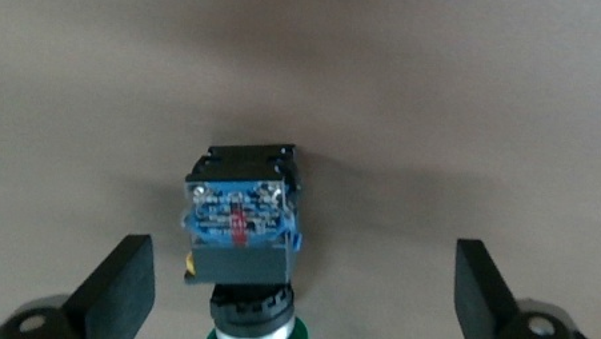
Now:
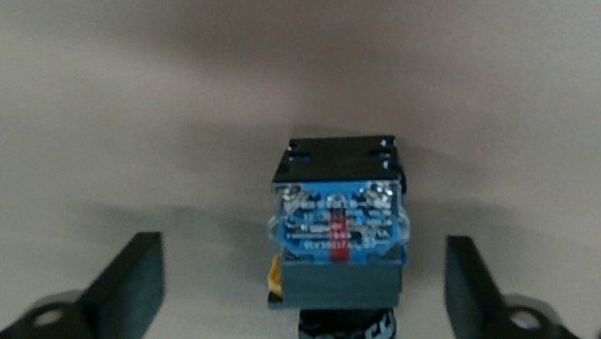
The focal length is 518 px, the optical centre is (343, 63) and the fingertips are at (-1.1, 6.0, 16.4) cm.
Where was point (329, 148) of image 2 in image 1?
[236, 154]
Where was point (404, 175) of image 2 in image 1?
[293, 176]
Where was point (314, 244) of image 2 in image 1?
[218, 231]
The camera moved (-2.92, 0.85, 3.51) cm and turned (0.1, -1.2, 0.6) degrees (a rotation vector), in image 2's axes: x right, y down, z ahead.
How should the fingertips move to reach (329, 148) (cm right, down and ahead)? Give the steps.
Match in image 1: (236, 154)
Lens distortion: small
Without the rotation = (236, 154) rotated by (-0.1, 1.2, -0.6) degrees = (248, 156)
Disparity in x = 248 - 329 = -81 px
Pixels from centre = 248 - 343 = -95 px
Depth = (focal length × move right - pixels from centre × move ahead) / disparity = (518 × (-2.92) - (-95) × 3.51) / (-81) = (-1512.56 - (-333.45)) / (-81) = -1179.11 / (-81) = 14.6 cm
Right of the camera = (x - centre x) × depth / focal length = (329 - 343) × 14.6 / 518 = -0.4 cm
Down from the camera = (y - centre y) × depth / focal length = (148 - 63) × 14.6 / 518 = 2.4 cm
From the fingertips = (right, down, depth) - fingertips = (-0.4, 2.4, 14.6) - (-1.1, 6.0, 16.4) = (0.7, -3.6, -1.8) cm
If I closed now, would that point be between the fingertips? no
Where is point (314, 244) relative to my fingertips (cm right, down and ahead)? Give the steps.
Match in image 1: (218, 231)
Lens distortion: small
Without the rotation = (218, 231) rotated by (-0.1, 1.2, -0.6) degrees = (231, 232)
Disparity in x = 231 - 314 = -83 px
Pixels from centre = 231 - 343 = -112 px
Depth = (focal length × move right - pixels from centre × move ahead) / disparity = (518 × (-2.92) - (-112) × 3.51) / (-83) = (-1512.56 - (-393.12)) / (-83) = -1119.44 / (-83) = 13.5 cm
Right of the camera = (x - centre x) × depth / focal length = (314 - 343) × 13.5 / 518 = -0.8 cm
Down from the camera = (y - centre y) × depth / focal length = (244 - 63) × 13.5 / 518 = 4.7 cm
From the fingertips = (right, down, depth) - fingertips = (-0.8, 4.7, 13.5) - (-1.1, 6.0, 16.4) = (0.3, -1.3, -2.9) cm
If I closed now, would that point be between the fingertips? maybe
